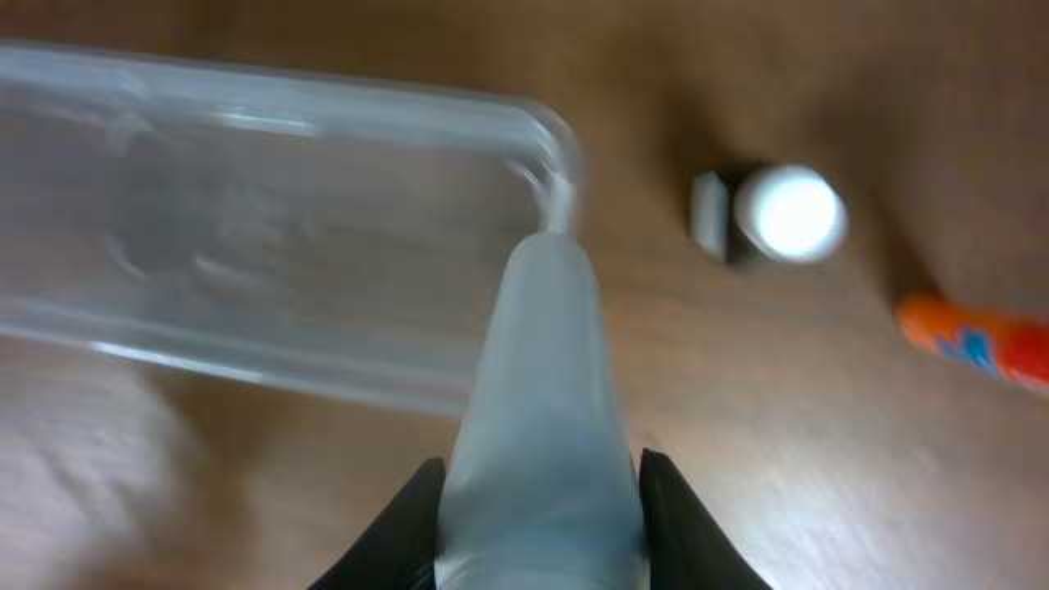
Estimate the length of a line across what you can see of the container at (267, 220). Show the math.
True span ≈ 19.7 cm
Opposite edges: (257, 381), (294, 73)
Apparent span = √((294 - 257)² + (381 - 73)²) = 310 px
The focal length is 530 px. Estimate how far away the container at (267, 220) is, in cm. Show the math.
Depth = focal length · true span / apparent span = 530 · 19.7 / 310 = 33.7 cm
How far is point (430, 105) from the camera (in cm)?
31.1
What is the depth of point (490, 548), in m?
0.067
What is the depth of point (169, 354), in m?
0.358
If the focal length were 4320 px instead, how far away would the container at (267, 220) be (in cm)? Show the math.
Depth = focal length · true span / apparent span = 4320 · 19.7 / 310 = 274.5 cm
